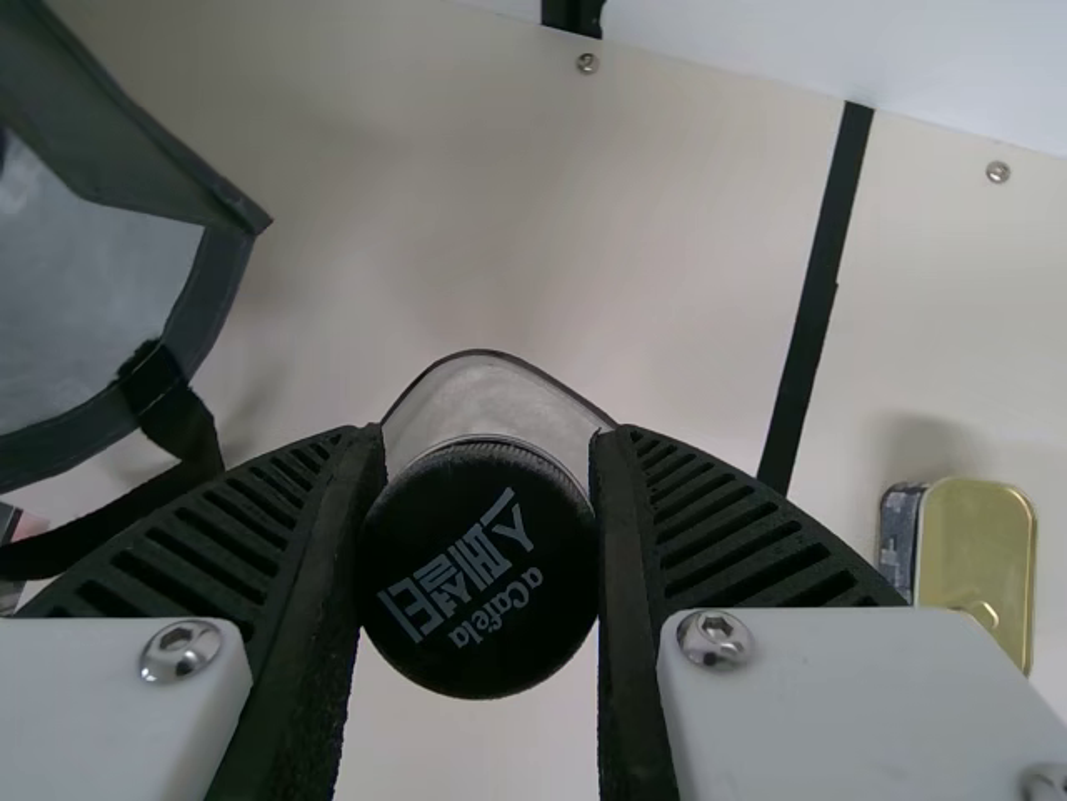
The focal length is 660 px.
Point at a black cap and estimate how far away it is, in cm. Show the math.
Pixel: (475, 563)
Edge pixels: (468, 442), (487, 696)
Size in the image = sqrt((487 - 468)^2 + (696 - 442)^2) = 255 px
Real size ≈ 3.9 cm
Distance from the camera = focal length * real size / size in the image = 660 * 3.9 / 255 = 10.1 cm
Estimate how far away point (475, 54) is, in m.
0.407
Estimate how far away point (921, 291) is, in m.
0.383
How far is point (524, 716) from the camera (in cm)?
35.3
